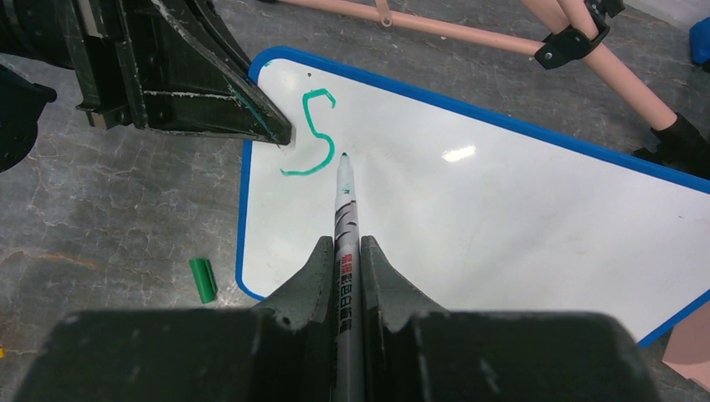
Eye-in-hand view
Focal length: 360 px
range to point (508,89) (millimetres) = 384
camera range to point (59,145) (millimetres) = 356
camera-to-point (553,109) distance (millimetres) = 381
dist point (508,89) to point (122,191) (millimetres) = 406
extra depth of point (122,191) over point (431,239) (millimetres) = 108
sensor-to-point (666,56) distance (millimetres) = 398
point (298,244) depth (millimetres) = 271
